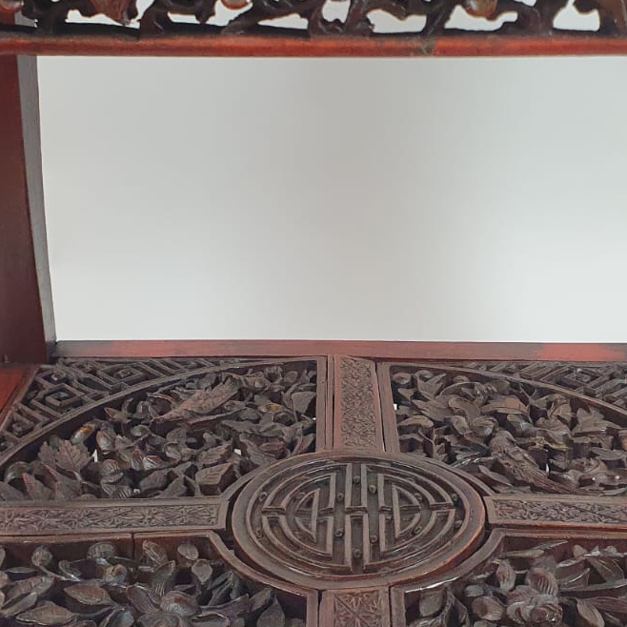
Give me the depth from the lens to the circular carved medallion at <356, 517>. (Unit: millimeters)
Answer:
695 mm
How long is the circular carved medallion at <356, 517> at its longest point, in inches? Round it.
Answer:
4 in
